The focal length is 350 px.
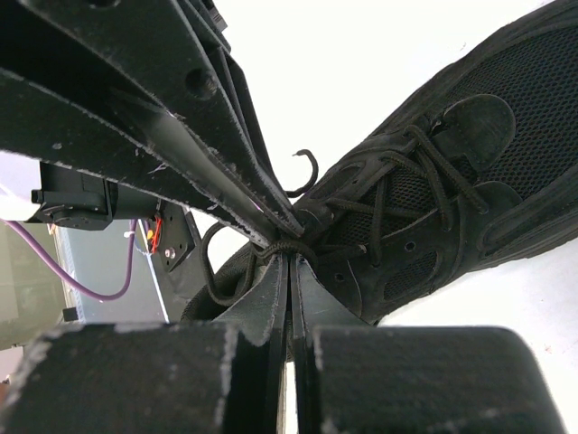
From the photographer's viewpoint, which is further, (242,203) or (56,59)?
(242,203)

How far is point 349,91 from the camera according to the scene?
26.1 centimetres

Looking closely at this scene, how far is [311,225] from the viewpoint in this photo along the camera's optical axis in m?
0.160

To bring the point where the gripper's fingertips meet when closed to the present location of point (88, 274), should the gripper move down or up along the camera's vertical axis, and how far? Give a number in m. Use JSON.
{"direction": "down", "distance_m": 0.092}

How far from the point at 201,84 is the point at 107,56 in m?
0.025

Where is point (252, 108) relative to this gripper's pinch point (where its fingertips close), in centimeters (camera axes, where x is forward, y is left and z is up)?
(0.3, 1.6, 6.5)

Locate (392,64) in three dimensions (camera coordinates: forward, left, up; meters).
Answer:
(0.237, -0.067, 0.104)

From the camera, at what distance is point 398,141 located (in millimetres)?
157

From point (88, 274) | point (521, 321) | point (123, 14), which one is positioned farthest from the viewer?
point (88, 274)

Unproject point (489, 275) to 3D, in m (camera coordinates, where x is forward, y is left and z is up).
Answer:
(0.199, -0.112, -0.032)

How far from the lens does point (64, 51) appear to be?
0.077m

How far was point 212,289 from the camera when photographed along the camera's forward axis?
21.0 centimetres

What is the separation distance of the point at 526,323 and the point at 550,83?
12.6 centimetres

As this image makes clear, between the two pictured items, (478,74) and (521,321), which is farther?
(521,321)

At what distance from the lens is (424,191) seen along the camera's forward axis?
142mm

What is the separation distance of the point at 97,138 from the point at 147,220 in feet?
1.310

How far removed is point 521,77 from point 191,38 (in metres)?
0.121

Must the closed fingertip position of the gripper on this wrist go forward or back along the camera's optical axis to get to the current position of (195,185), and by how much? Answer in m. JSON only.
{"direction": "back", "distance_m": 0.034}

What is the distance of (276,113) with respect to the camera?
1.036 ft

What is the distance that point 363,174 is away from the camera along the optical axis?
16.0cm

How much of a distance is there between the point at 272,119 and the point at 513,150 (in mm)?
225

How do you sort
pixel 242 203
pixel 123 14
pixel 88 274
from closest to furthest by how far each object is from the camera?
pixel 123 14
pixel 242 203
pixel 88 274

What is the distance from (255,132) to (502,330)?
13.3 centimetres

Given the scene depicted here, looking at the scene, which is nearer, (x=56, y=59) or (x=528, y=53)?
(x=56, y=59)

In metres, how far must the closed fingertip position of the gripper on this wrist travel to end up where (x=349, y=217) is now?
0.031

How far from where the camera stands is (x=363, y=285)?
5.75 inches

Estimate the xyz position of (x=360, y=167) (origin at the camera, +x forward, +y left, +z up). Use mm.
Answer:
(167, -32, 24)
